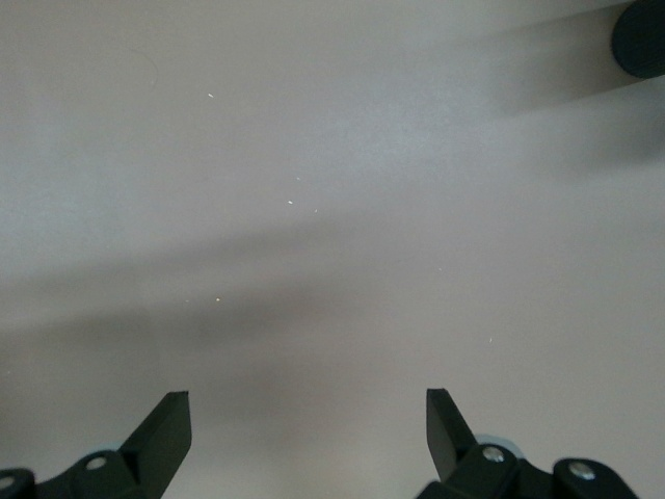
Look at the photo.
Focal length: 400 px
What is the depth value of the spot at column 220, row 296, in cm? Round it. It's roughly 57 centimeters from the lens.
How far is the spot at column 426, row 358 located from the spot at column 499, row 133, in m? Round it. I get 0.32 meters.
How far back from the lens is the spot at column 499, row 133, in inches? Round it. Its depth is about 20 inches.
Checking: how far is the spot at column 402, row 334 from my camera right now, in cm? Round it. About 57 centimeters.
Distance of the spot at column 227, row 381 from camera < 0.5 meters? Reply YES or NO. NO
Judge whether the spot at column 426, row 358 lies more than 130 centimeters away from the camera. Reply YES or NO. NO
